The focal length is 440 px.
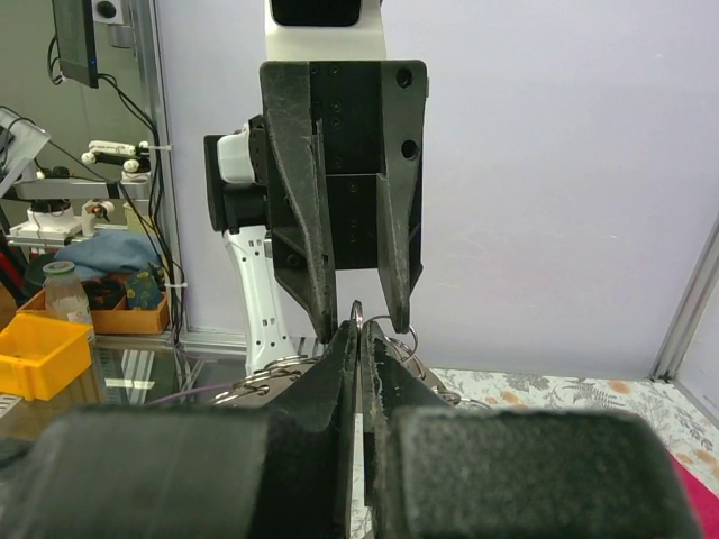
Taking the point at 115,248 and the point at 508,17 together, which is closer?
the point at 508,17

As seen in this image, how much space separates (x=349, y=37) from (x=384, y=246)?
0.102m

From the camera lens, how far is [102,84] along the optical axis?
73.7cm

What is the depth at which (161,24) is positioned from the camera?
2.231 ft

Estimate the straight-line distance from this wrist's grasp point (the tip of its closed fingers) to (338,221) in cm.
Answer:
8.6

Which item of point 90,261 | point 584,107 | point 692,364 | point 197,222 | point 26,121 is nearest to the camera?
point 26,121

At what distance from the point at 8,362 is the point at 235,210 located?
442mm

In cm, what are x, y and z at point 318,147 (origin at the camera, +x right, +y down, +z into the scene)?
(-1.9, -5.4, 18.9)

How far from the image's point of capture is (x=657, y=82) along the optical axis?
28.00 inches

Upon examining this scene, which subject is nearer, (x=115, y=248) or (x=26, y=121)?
(x=26, y=121)

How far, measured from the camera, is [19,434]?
2.069 feet

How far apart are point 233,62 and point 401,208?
0.648m

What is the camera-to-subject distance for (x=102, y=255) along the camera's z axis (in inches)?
38.88

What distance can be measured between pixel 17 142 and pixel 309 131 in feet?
2.080

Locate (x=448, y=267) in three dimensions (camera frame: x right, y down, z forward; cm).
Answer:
(16.5, -1.3, 85.3)

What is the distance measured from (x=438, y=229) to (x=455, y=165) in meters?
0.120

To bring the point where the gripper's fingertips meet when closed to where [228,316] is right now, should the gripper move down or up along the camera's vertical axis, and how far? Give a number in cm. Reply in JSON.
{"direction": "down", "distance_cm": 6.6}

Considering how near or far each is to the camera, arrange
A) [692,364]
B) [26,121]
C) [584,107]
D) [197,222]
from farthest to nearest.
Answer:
[692,364] → [197,222] → [584,107] → [26,121]

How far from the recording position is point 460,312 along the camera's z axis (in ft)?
2.928

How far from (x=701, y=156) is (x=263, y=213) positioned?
0.753 meters

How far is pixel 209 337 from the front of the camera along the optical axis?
0.889 m

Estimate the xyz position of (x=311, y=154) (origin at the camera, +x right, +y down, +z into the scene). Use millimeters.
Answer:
(-22, -51, 187)

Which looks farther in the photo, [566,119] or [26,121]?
[566,119]

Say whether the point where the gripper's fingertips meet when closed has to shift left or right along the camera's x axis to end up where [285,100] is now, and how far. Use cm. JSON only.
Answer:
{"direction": "left", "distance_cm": 3.3}

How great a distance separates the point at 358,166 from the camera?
21.0 cm

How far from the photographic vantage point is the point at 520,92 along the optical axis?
723 mm

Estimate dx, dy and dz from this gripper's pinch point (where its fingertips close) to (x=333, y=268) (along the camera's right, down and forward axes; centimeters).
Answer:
(-1.1, -2.1, 2.0)
